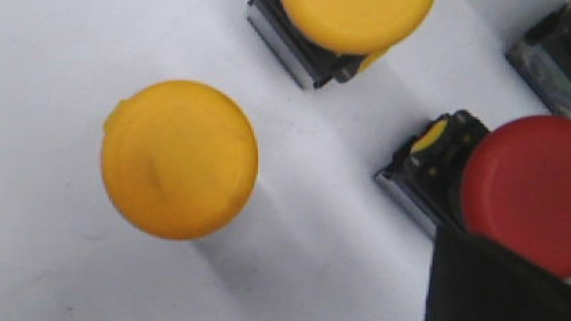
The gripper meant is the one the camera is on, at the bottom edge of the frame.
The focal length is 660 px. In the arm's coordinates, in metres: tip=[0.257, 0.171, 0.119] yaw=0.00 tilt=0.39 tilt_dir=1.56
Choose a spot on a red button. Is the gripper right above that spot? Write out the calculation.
Red button: pixel (544, 184)
Going straight down, the gripper lands at: (189, 236)
Error right in the picture ≈ 0.081 m
Error up in the picture ≈ 0.025 m
Picture right, in the arm's axes = (cos(yaw), sin(yaw)) = (cos(0.00), sin(0.00)) = (1.000, 0.000)
Picture up, in the arm's axes = (-sin(yaw), cos(yaw)) = (0.000, 1.000)
Move = error right × picture right + error up × picture up = 0.081 × (1.000, 0.000) + 0.025 × (0.000, 1.000) = (0.081, 0.025) m
New position = tip + move = (0.257, 0.171) + (0.081, 0.025) = (0.338, 0.196) m
Length of the move = √(0.081² + 0.025²) = 0.085 m
Lined up (within 0.02 m)? 0.085 ≥ 0.02, so no
